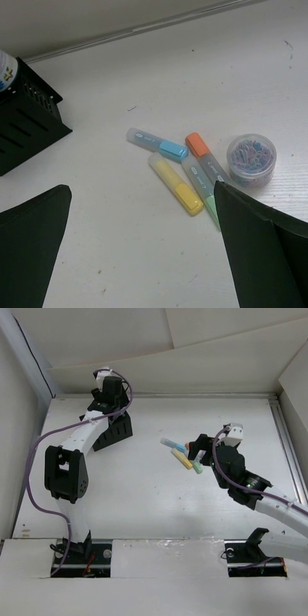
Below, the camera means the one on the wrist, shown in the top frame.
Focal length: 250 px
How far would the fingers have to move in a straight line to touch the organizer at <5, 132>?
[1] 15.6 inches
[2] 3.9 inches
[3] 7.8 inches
1
